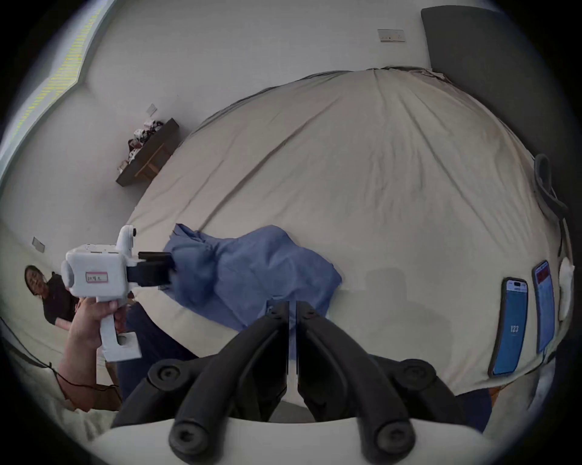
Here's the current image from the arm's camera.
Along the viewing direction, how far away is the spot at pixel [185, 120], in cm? 129.6 cm
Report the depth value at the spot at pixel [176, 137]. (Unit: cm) 141.6 cm
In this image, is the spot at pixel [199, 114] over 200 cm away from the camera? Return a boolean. false
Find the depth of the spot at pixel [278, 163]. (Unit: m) 0.412 m
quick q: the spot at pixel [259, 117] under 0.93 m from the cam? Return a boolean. true
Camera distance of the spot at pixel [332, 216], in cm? 27.9 cm
